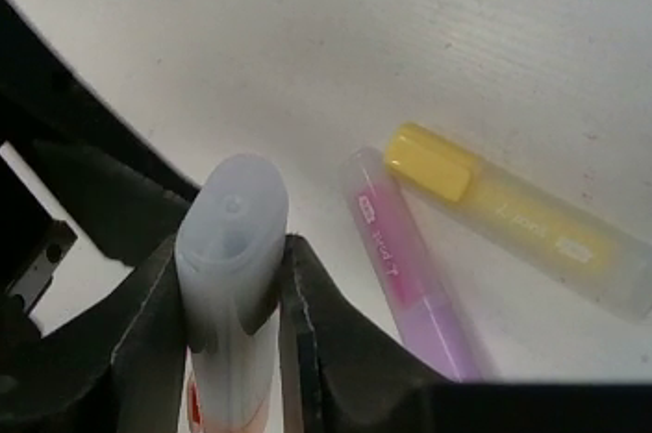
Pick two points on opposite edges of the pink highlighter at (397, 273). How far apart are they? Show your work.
Real span ≈ 2.2 cm
Edge pixels: (379, 282), (430, 260)
Span in pixels = √((430 - 379)² + (282 - 260)²) = 56 px
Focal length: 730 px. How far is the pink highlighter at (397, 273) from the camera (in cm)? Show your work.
Distance = focal length · real span / span in pixels = 730 · 2.2 / 56 = 28.7 cm
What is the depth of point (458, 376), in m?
0.267
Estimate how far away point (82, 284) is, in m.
0.481
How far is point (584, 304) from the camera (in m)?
0.255
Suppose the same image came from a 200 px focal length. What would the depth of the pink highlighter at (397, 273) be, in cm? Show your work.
Distance = focal length · real span / span in pixels = 200 · 2.2 / 56 = 7.9 cm
